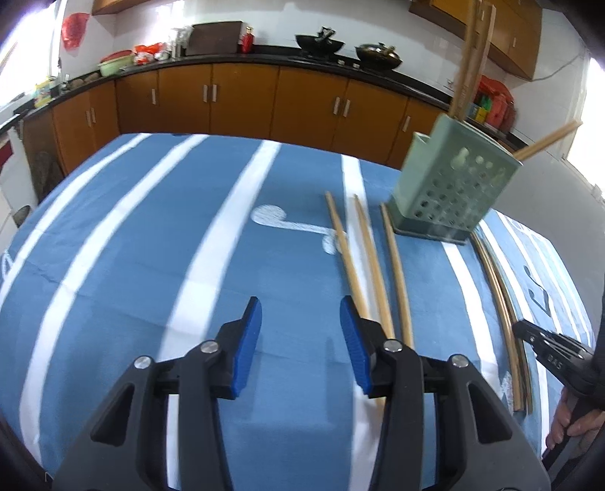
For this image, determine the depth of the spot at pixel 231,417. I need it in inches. 4.1 in.
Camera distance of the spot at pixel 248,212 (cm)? 22.8 cm.
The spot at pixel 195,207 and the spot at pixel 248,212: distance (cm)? 5.7 cm.
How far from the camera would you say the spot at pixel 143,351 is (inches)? 4.6 in.
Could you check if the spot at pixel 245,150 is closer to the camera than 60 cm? Yep.
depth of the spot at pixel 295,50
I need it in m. 1.225 m.
